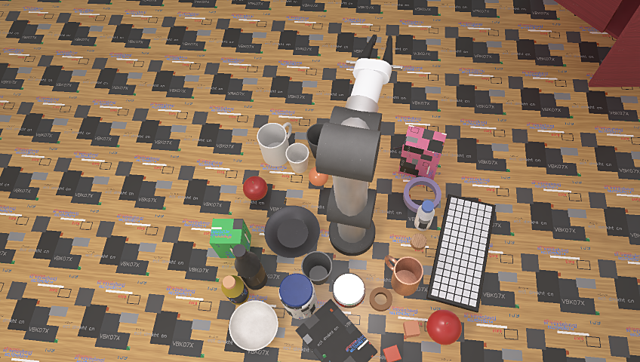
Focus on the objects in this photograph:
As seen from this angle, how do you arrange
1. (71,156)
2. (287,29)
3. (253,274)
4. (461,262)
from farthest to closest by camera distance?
(287,29) → (71,156) → (461,262) → (253,274)

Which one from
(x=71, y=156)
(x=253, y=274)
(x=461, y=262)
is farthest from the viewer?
(x=71, y=156)

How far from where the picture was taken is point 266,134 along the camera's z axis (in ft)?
4.92

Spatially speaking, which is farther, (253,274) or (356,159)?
(253,274)

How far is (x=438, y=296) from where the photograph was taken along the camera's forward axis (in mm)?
1310

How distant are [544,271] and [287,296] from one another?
2.200ft

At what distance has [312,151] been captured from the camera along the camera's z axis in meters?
1.50

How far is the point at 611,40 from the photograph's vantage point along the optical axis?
1657mm

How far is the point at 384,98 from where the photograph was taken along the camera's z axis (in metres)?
1.61

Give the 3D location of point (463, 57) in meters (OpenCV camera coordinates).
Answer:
(0.459, -0.396, 1.661)

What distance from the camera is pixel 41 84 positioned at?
1.71 meters

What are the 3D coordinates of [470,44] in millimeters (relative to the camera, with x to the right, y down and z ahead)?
(490, -446, 1683)

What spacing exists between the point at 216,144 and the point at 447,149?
689 mm

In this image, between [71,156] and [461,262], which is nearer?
[461,262]

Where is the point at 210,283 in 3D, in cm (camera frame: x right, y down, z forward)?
(-29.2, 27.4, 137.4)

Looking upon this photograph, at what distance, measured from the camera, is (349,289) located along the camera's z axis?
1310 millimetres

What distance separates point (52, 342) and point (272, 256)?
60.2 cm

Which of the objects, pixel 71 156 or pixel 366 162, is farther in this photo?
pixel 71 156

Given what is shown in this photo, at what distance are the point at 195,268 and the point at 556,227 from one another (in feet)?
3.20

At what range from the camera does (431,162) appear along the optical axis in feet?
4.52

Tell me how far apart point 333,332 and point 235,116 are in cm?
72.6

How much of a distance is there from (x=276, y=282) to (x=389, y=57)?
640mm

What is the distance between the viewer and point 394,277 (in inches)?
49.78
